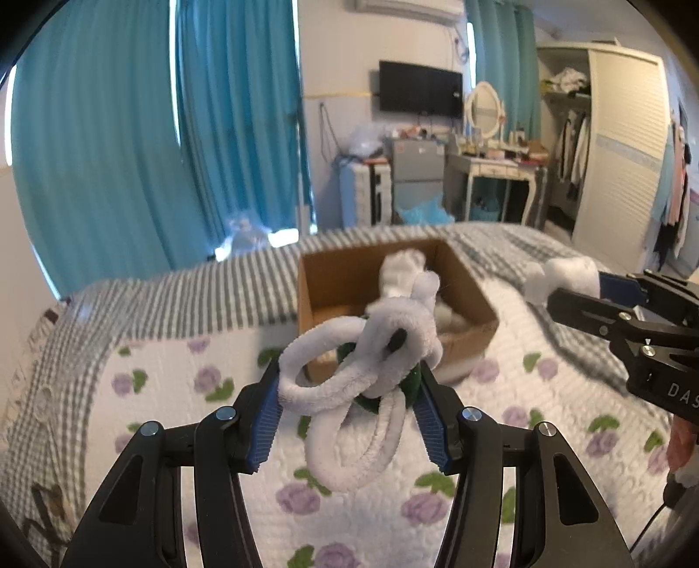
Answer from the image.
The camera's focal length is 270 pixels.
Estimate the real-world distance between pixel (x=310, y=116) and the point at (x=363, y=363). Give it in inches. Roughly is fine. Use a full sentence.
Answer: The direct distance between pixel (x=310, y=116) and the point at (x=363, y=363) works out to 81 in.
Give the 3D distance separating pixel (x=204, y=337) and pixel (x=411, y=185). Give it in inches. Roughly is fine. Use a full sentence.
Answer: A string stretched from pixel (x=204, y=337) to pixel (x=411, y=185) would measure 66 in.
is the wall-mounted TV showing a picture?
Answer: No, the screen is dark.
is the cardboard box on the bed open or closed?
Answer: Open at the top
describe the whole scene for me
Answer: A bedroom seen over a bed with a white floral quilt and checkered fabric along its edges, with black gripper jaws in front around a fluffy white looped item. Another black gripper comes in from the right near a white fluffy item, and a brown box sits on the bed. Behind are teal curtains, a wall-mounted TV, a small fridge, a white vanity with a mirror and a wardrobe with clothes.
